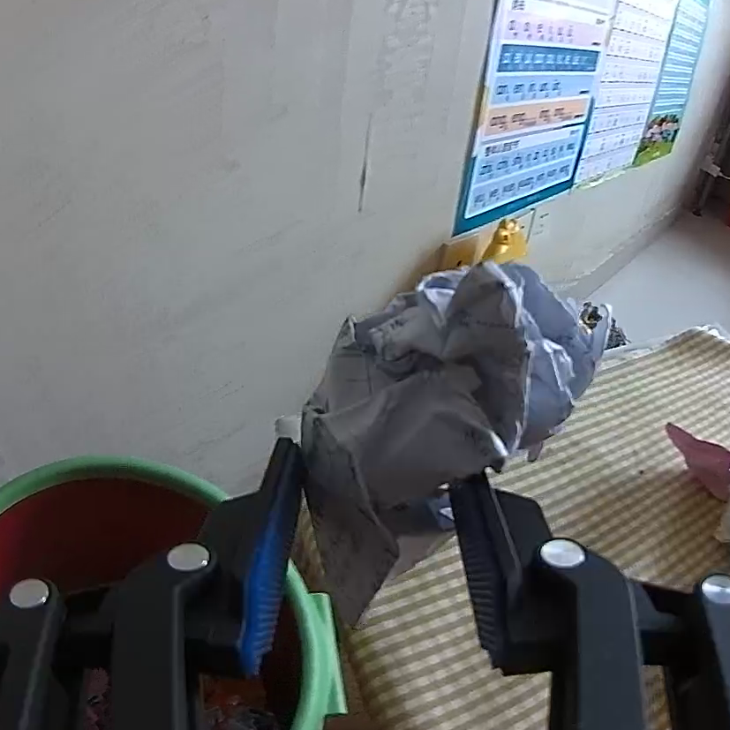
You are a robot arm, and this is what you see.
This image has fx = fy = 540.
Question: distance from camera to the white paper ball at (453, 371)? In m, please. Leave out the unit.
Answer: 0.106

